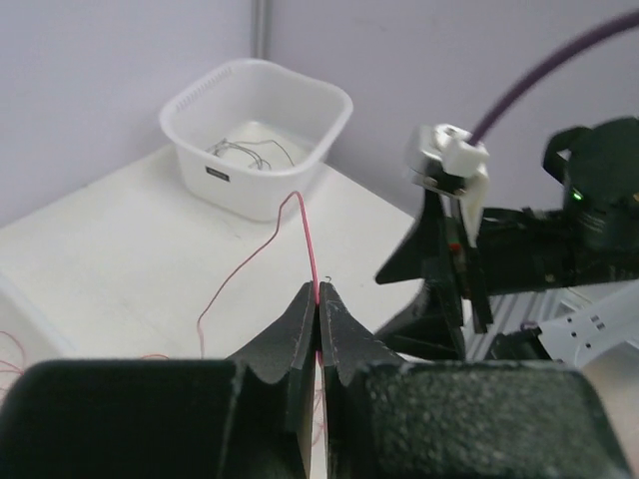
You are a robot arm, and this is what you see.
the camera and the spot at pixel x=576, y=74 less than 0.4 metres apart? No
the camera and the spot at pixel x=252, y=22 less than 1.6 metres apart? Yes
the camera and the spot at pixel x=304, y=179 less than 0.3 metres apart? No
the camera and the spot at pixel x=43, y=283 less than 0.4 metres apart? No
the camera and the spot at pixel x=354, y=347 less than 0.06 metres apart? No
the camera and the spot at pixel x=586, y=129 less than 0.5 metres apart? Yes
